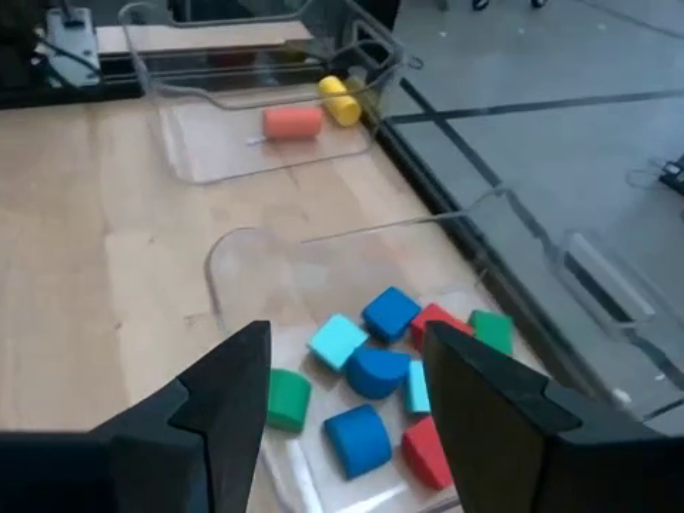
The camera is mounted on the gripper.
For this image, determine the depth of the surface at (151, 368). 30.7 centimeters.
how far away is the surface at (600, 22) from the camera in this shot 363.8 centimeters.
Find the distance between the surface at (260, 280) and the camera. 37.6 centimeters.
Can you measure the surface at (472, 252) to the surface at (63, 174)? 38.5 centimeters.
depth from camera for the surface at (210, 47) 59.0 centimeters.
